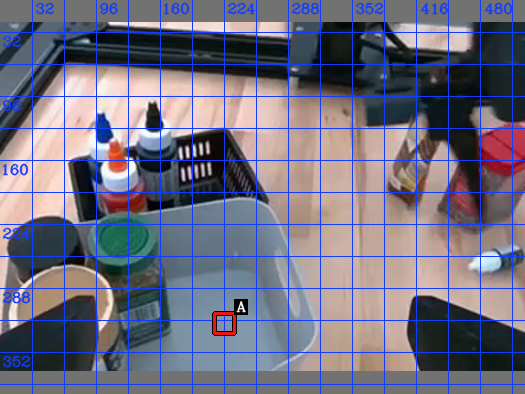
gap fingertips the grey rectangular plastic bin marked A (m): 0.294
